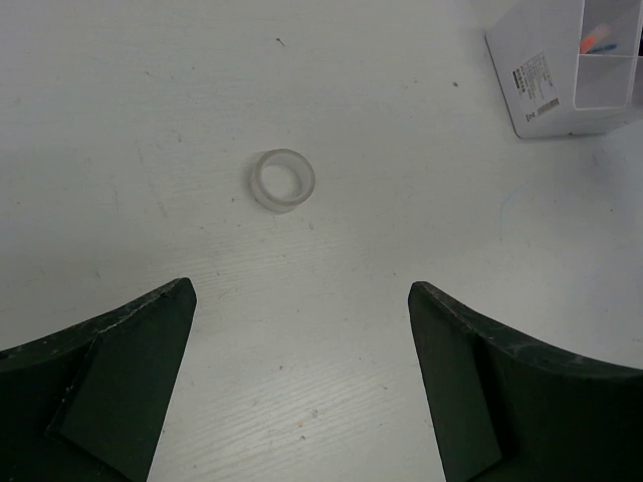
how much distance between gripper fingers and the white organiser box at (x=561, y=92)
Give it in cm. Roughly is fine. Spell it out.
forty-one centimetres
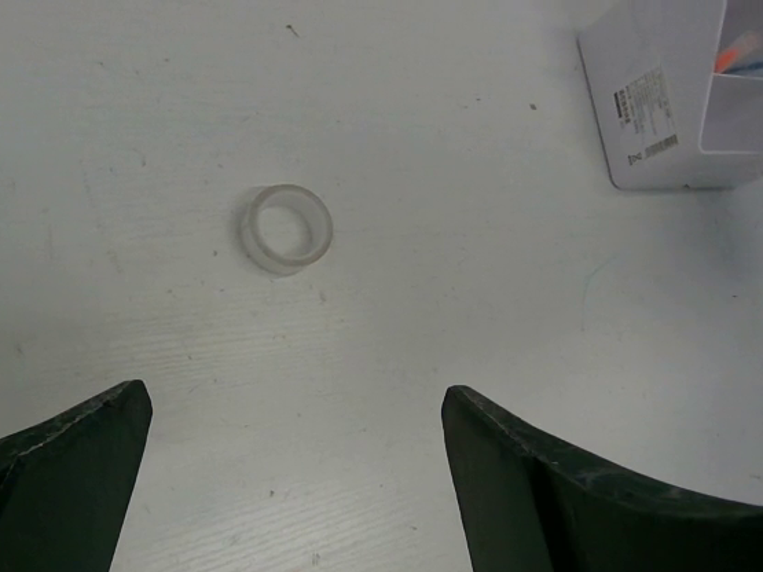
how much distance between gripper fingers and the white organiser box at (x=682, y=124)
Give it in cm. Roughly is fine. Spell it out.
forty-one centimetres
